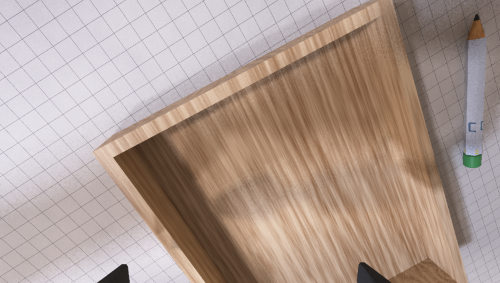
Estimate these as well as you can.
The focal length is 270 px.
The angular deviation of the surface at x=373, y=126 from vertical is 90 degrees.
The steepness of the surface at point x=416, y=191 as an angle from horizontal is 90 degrees.
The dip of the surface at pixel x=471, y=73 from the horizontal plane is 60 degrees.
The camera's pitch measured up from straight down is 19 degrees.
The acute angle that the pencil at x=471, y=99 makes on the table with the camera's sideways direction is 77 degrees.
